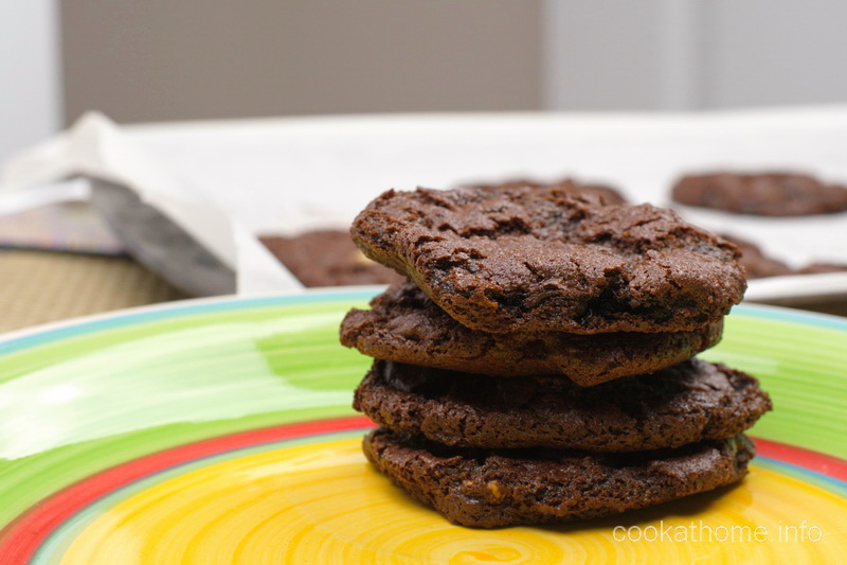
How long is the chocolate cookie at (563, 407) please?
7.4 cm.
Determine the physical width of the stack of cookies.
7.5 cm.
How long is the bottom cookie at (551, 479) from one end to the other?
6.3 cm.
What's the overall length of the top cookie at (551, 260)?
6.8 cm.
